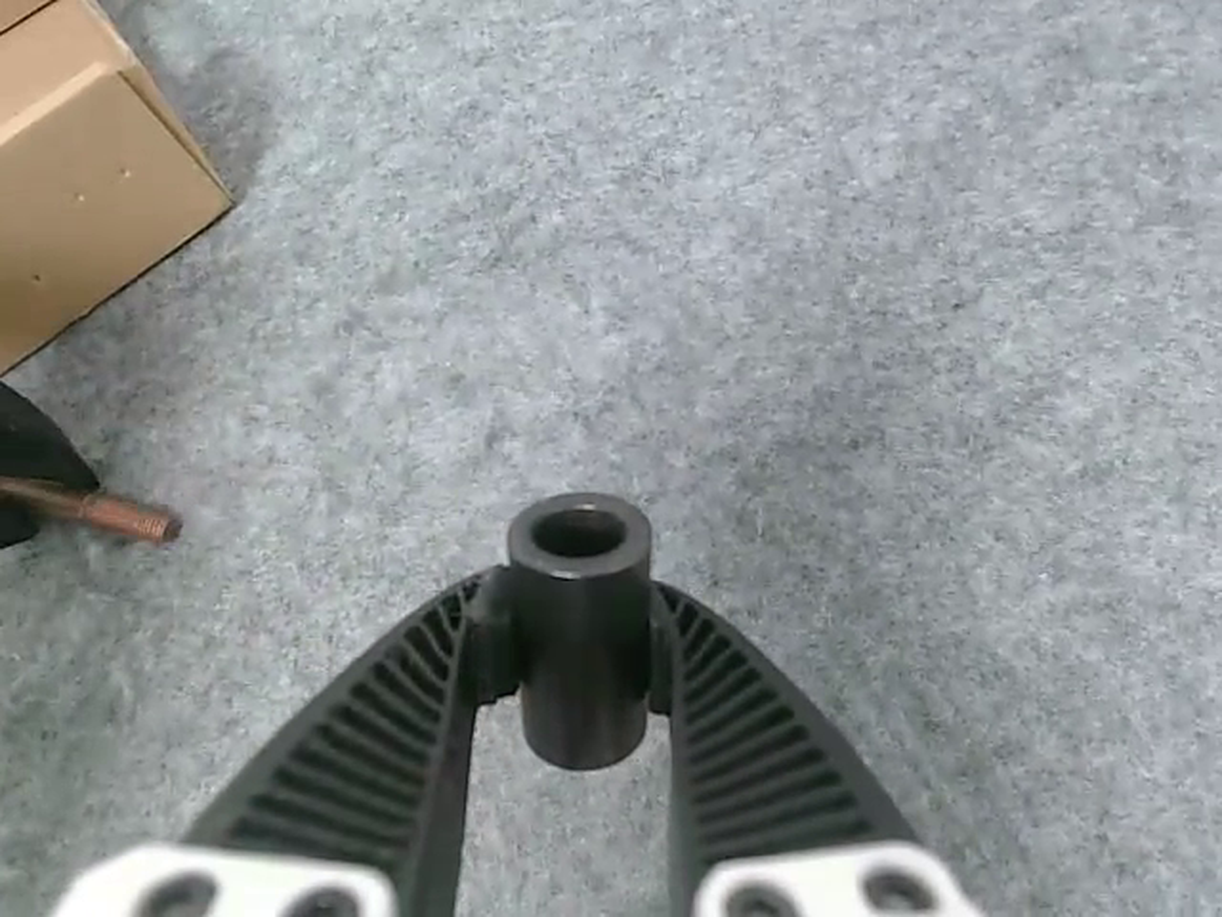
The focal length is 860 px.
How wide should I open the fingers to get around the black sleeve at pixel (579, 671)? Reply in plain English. It measures about 1.0 inches.
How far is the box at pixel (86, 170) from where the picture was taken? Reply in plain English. About 11.1 inches.
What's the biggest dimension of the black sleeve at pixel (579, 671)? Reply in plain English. Probably 1.6 inches.
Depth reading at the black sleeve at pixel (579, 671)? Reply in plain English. The black sleeve at pixel (579, 671) sits about 4.8 inches away.
